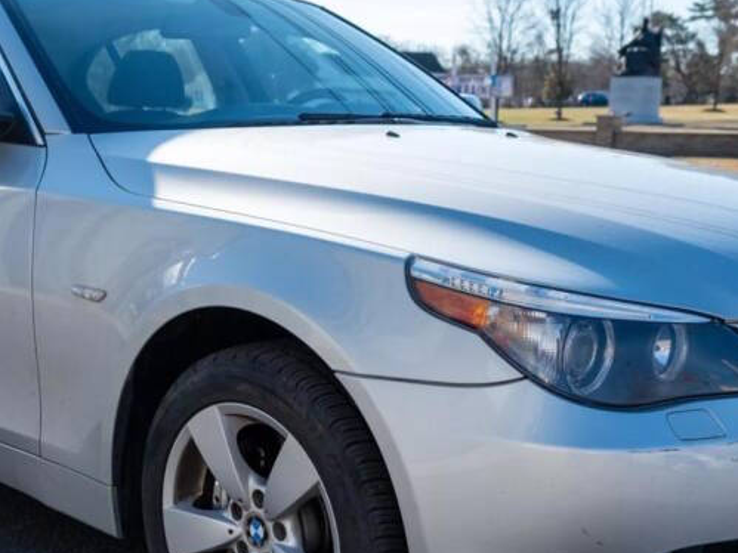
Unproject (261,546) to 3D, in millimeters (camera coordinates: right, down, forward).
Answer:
(-232, 581, 2587)

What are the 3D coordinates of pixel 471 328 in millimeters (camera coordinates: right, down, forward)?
(185, 98, 2261)

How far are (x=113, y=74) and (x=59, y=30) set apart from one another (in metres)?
0.22

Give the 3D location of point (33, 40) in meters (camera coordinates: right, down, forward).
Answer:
(-0.90, -0.63, 3.30)

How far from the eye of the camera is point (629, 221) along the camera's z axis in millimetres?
2552

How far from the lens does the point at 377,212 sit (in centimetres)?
251

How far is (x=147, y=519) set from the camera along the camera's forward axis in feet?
9.26

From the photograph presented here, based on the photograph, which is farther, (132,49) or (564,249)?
(132,49)

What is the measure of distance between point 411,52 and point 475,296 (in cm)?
297

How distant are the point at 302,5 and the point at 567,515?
261cm

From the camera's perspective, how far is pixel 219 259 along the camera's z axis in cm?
261

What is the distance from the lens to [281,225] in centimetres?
255

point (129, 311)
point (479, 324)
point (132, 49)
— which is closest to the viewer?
point (479, 324)

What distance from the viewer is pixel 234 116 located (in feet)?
11.0

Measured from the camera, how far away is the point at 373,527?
2.34 m

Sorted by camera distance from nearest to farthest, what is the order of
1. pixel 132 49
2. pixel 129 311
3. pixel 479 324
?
1. pixel 479 324
2. pixel 129 311
3. pixel 132 49

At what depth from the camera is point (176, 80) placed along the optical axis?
3.41 m

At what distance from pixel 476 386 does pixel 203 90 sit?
1543 millimetres

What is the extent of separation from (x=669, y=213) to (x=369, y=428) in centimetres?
82

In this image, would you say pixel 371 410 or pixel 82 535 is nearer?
pixel 371 410

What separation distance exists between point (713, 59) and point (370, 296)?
84.1 m

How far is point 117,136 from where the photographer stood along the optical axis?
3066 millimetres

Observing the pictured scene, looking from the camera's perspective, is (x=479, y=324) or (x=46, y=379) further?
(x=46, y=379)
